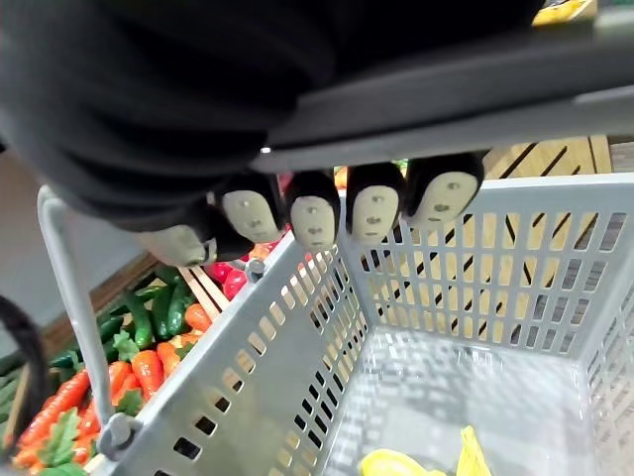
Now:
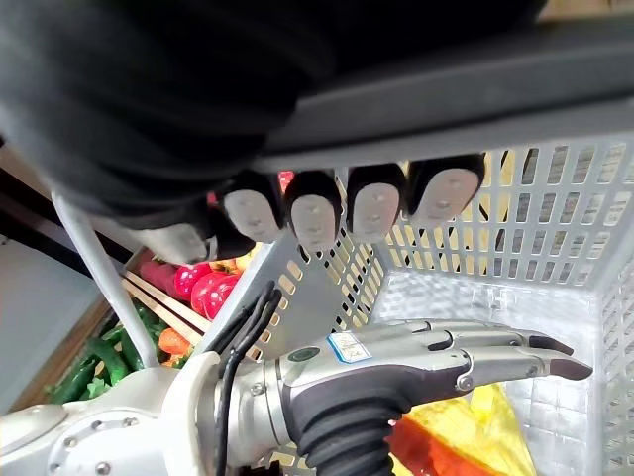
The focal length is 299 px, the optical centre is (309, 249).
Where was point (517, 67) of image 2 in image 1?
on the gripper
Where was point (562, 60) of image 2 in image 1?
on the gripper
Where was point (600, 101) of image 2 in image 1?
on the gripper
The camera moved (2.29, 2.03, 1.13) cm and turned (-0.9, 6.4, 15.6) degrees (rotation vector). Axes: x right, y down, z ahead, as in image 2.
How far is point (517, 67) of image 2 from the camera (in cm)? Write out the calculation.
Same point in image 1: it moves with the camera, so can't triangulate
Depth by eye: about 4.9 cm
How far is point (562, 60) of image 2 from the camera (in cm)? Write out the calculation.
Same point in image 1: it moves with the camera, so can't triangulate
Depth by eye: about 4.7 cm
